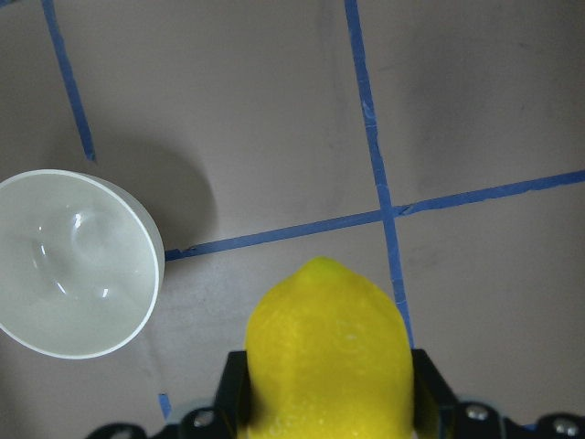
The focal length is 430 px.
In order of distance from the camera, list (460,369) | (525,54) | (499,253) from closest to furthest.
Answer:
(525,54)
(499,253)
(460,369)

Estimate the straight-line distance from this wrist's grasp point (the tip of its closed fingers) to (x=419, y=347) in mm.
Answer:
267

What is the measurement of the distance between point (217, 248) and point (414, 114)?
0.206 m

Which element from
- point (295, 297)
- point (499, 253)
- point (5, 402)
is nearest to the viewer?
point (295, 297)

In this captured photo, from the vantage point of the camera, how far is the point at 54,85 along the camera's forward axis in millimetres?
359

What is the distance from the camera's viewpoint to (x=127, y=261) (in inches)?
15.39

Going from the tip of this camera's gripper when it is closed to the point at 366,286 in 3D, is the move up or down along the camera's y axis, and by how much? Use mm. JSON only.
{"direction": "up", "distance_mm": 34}

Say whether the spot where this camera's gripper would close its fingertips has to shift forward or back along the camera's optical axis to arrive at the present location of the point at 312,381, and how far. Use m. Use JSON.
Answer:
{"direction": "back", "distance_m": 0.031}

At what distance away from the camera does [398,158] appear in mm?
360

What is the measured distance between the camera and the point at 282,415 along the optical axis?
0.419 ft

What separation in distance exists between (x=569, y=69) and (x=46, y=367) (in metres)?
0.546

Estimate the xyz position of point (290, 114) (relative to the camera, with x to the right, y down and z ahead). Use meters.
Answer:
(-0.004, -0.088, 0.356)

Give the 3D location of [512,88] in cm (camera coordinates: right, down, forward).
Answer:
(17.7, -10.6, 34.4)

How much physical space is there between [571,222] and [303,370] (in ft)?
1.107

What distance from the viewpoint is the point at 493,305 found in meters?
0.386

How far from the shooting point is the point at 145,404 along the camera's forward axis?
0.425 metres

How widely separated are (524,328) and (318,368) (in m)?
0.334

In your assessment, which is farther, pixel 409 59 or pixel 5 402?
pixel 5 402

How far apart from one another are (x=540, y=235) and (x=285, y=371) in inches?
12.77

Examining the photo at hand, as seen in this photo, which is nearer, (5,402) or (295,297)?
(295,297)

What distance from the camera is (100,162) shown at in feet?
1.223

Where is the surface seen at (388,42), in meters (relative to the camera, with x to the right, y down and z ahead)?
(0.075, -0.142, 0.340)

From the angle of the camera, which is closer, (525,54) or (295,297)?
(295,297)

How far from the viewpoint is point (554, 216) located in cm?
36.6

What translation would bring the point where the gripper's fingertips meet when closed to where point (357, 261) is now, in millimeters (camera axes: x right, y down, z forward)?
(45, -20, 222)

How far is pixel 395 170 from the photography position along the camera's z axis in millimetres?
363

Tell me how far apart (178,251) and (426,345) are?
0.246 meters
